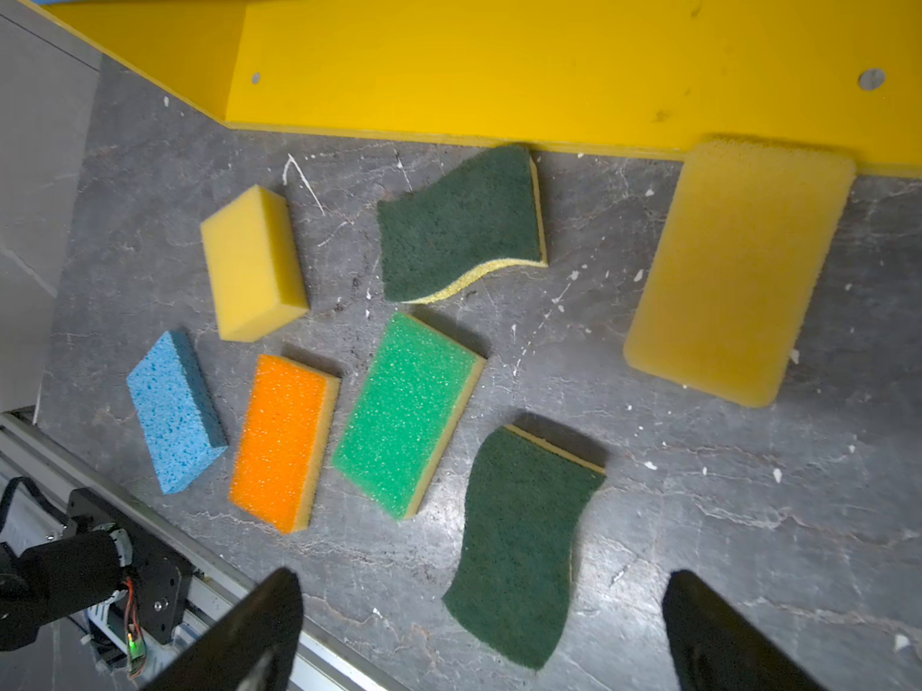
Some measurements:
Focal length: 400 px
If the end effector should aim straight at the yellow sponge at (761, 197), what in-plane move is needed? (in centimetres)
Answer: Right by 13.3 cm / up by 6.5 cm
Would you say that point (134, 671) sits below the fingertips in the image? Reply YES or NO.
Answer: YES
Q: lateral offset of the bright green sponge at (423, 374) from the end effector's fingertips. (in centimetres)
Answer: Left by 3.7 cm
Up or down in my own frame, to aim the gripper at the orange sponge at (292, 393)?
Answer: Down
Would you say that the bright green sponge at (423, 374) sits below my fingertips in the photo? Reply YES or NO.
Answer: NO
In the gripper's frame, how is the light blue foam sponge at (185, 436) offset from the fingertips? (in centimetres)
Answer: Left by 26.2 cm / down by 13.1 cm / forward by 23.0 cm
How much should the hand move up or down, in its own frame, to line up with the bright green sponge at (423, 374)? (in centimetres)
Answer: Down by 3.9 cm
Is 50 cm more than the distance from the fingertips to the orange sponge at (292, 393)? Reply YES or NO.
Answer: YES
